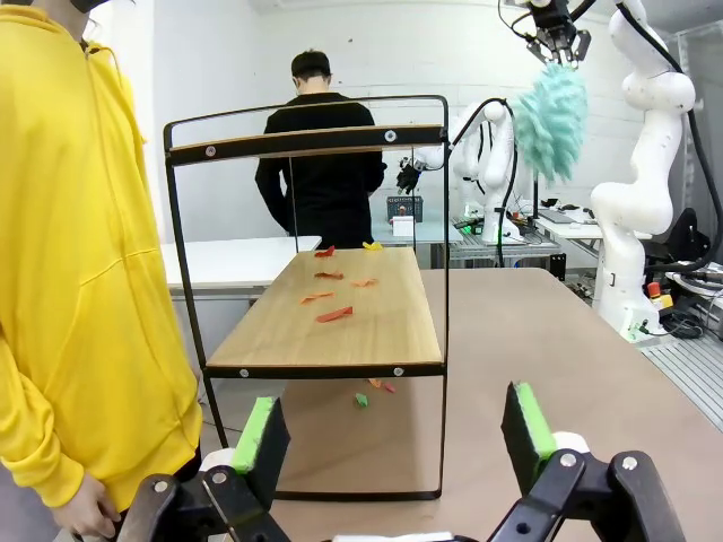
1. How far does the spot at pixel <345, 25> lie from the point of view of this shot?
305 cm
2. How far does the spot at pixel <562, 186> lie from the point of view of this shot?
341 cm
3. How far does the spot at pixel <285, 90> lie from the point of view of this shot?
322 cm
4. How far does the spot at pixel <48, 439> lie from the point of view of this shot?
31 cm
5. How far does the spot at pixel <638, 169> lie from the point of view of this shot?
79 cm
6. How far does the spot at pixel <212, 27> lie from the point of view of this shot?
213 cm
